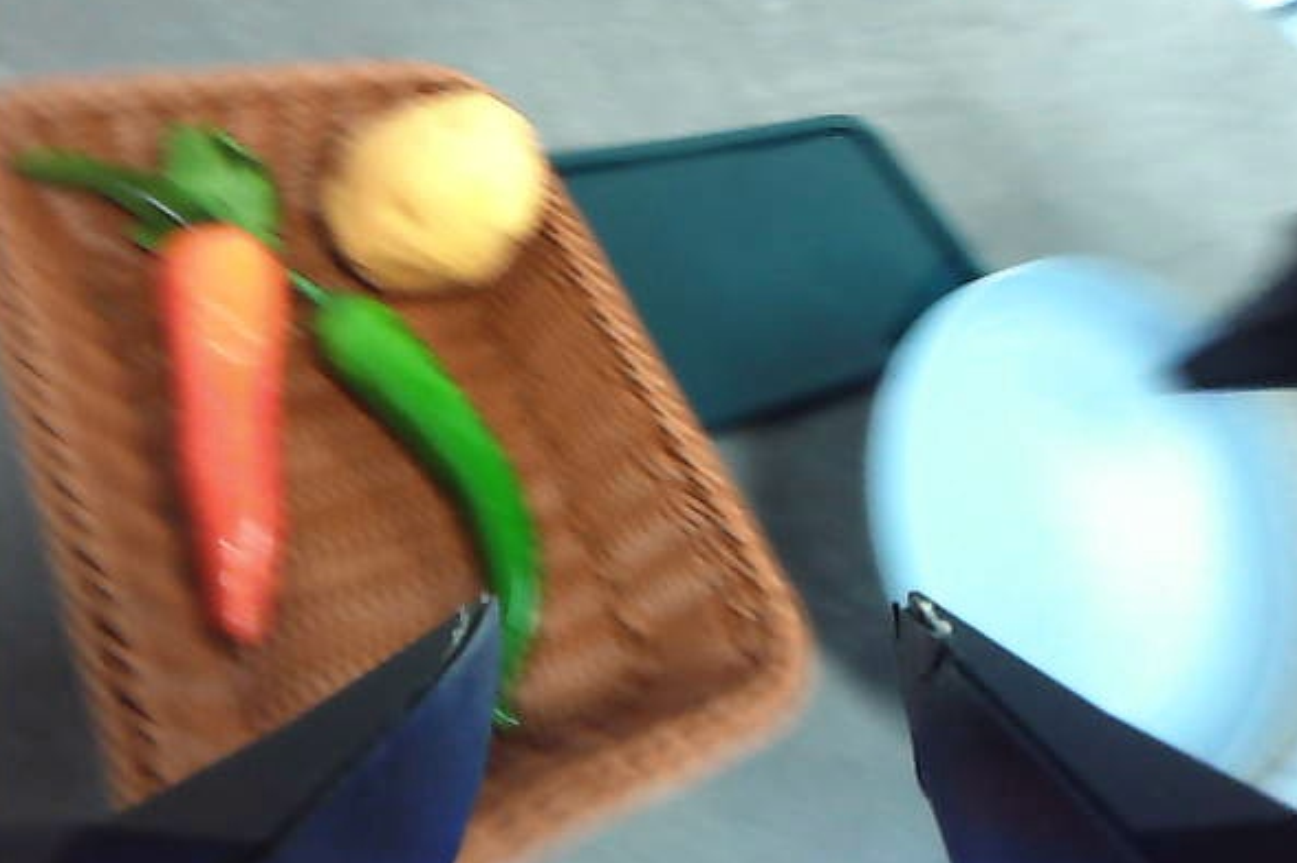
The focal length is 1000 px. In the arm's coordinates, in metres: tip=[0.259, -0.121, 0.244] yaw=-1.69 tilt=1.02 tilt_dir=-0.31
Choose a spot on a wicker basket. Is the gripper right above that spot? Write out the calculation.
Wicker basket: pixel (672, 652)
Spot straight below the gripper: below the image
Gap right in the image ≈ 0.053 m
Gap up in the image ≈ 0.098 m
Image right, in the arm's axes = (cos(yaw), sin(yaw)) = (cos(-1.69), sin(-1.69)) = (-0.119, -0.993)
Image up, in the arm's axes = (-sin(yaw), cos(yaw)) = (0.993, -0.119)
Move = gap right · image right + gap up · image up = 0.053 · (-0.119, -0.993) + 0.098 · (0.993, -0.119) = (0.091, -0.064) m
New position = tip + move = (0.259, -0.121) + (0.091, -0.064) = (0.350, -0.185) m
Distance to move = √(0.091² + (-0.064)²) = 0.111 m
Lined up (within 0.02 m)? 0.111 ≥ 0.02, so no
